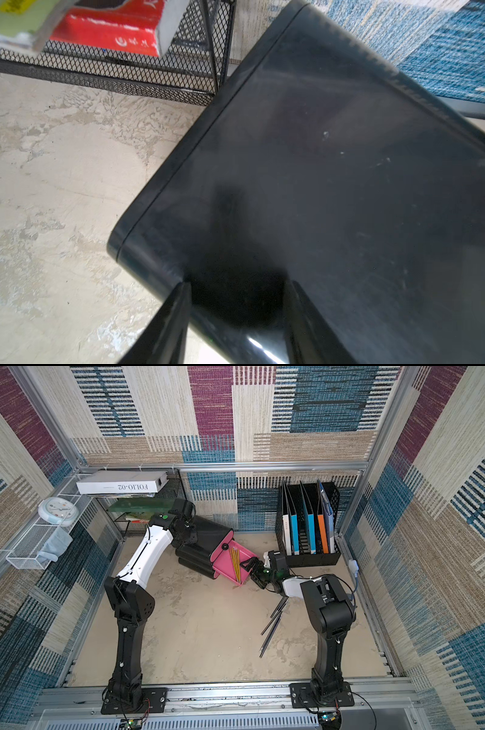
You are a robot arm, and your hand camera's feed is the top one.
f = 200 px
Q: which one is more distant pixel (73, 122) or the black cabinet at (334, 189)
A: Pixel (73, 122).
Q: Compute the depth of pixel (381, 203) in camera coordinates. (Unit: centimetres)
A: Approx. 10.8 centimetres.
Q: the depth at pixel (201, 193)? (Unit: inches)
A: Approx. 4.0 inches.
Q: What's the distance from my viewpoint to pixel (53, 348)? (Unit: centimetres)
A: Approx. 25.4 centimetres.
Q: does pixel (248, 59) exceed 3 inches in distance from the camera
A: Yes.
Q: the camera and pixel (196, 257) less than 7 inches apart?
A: Yes.
